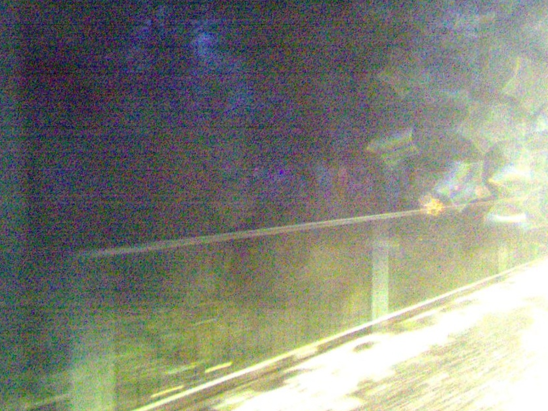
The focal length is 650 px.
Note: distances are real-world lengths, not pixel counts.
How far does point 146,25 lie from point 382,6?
3754mm

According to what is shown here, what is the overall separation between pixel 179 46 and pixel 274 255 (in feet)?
12.4

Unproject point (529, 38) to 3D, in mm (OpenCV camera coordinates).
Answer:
(11065, -7180, 30886)

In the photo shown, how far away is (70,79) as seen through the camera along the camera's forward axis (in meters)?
7.67

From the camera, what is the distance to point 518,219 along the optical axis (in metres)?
8.48

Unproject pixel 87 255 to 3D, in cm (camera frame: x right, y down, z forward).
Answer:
(-246, 64, 837)

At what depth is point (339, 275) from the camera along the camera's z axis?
2276 cm

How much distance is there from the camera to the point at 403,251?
232 inches

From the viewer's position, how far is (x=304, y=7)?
5373 mm

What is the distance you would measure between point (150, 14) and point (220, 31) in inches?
157

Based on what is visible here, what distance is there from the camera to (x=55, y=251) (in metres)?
6.05

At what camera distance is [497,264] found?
313 inches

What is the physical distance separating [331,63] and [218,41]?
1502 millimetres

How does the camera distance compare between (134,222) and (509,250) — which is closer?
(134,222)

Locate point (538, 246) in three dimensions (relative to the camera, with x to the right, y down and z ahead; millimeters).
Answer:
(3332, 480, 9235)

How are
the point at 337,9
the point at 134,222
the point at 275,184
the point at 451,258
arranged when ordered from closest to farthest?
the point at 134,222 → the point at 337,9 → the point at 451,258 → the point at 275,184

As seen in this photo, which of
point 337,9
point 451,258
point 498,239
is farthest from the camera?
point 498,239

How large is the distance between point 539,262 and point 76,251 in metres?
6.02

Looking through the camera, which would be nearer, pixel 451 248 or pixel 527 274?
pixel 451 248

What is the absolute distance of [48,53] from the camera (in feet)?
23.2

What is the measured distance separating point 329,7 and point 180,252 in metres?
3.89

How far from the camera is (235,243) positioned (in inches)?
373
